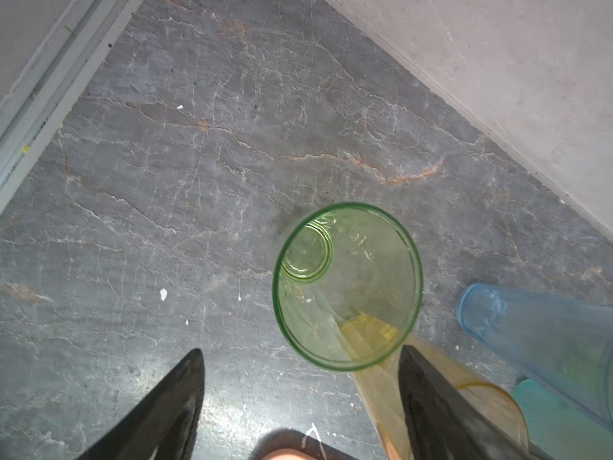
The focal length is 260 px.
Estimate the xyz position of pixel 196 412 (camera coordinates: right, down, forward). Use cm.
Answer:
(-3.8, 5.8, 9.1)

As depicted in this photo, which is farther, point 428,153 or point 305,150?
point 428,153

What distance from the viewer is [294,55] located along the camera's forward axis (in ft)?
0.858

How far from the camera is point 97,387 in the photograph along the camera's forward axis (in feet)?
0.790

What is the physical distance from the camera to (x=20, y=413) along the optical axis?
23.0cm

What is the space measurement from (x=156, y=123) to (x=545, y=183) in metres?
0.466

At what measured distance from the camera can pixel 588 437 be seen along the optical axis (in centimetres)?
26.6

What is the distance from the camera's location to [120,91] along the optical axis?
232 millimetres

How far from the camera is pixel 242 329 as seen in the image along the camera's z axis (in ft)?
0.868

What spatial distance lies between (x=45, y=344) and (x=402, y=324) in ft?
0.991

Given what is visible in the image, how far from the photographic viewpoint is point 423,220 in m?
0.301

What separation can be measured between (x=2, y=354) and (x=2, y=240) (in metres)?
0.092

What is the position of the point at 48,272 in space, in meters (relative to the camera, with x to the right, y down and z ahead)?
(-0.231, 0.035, 0.228)

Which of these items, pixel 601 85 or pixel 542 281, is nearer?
pixel 601 85

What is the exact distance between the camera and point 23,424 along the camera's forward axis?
0.231 m

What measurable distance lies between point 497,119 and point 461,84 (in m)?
0.061

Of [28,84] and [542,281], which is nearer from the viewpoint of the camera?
[28,84]
